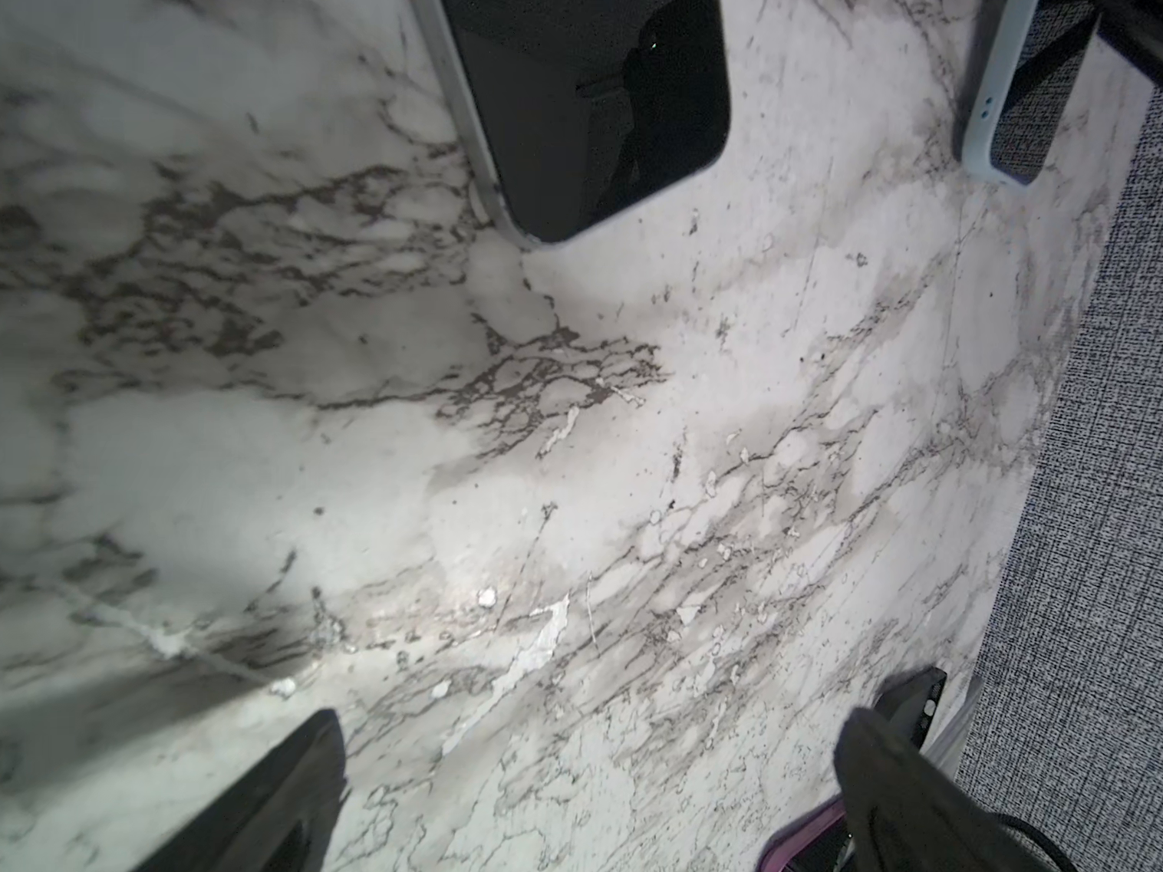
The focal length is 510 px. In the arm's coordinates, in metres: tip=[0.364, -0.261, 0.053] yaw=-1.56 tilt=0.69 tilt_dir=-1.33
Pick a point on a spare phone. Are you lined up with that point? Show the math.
Spare phone: at (588, 93)
Going straight down, the gripper lands at: (465, 618)
Gap right in the image: about 0.031 m
Gap up in the image: about 0.109 m
Image right, in the arm's axes = (cos(yaw), sin(yaw)) = (cos(-1.56), sin(-1.56)) = (0.011, -1.000)
Image up, in the arm's axes = (-sin(yaw), cos(yaw)) = (1.000, 0.011)
Move = gap right * image right + gap up * image up = 0.031 * (0.011, -1.000) + 0.109 * (1.000, 0.011) = (0.109, -0.030) m
New position = tip + move = (0.364, -0.261) + (0.109, -0.030) = (0.473, -0.291) m
Length of the move = sqrt(0.109^2 + (-0.030)^2) = 0.113 m
Lined up (within 0.02 m)? 0.113 >= 0.02, so no
